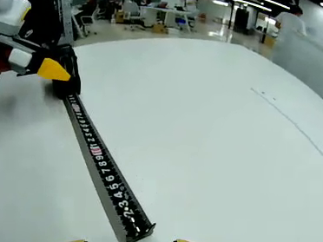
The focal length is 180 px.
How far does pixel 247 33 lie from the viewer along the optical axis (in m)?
5.011

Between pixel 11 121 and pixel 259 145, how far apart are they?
38.4 cm

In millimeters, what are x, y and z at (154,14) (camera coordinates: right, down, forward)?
(-51, -2712, 4103)

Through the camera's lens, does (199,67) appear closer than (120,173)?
No

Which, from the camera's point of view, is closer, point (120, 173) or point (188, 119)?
point (120, 173)

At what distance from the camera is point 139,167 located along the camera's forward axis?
0.181 meters

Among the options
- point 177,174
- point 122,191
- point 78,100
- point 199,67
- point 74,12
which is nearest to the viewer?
point 122,191

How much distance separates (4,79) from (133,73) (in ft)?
1.208

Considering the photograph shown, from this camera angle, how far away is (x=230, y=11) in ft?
15.628

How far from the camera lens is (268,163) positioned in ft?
0.691

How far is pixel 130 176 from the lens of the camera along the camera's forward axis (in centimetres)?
17.2

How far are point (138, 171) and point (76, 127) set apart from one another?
10.5 centimetres

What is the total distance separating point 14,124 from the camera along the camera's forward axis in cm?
22.2

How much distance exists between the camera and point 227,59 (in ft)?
1.825

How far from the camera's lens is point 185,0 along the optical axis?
4.793 metres

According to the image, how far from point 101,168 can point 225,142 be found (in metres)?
0.154

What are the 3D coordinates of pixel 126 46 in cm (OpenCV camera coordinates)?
(-11.0, -25.8, 58.6)
